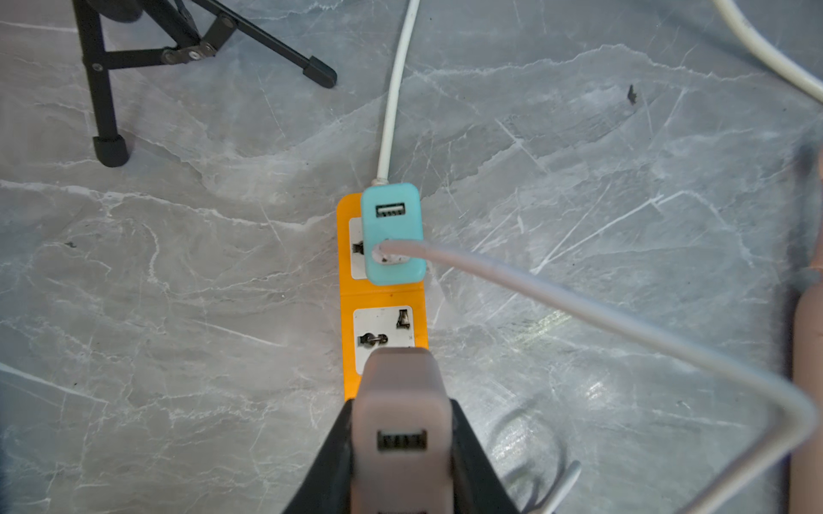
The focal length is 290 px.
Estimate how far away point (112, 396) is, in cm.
19.9
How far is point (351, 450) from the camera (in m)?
0.08
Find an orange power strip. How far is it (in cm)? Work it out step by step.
Pixel: (373, 304)
Endpoints: (341, 297), (424, 293)
Span in pixels = sqrt((424 - 341)^2 + (297 - 293)^2) = 83 px
Physical span ≈ 4.8 cm
Depth = focal length * physical span / span in pixels = 290 * 4.8 / 83 = 16.8 cm
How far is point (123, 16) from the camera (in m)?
0.15
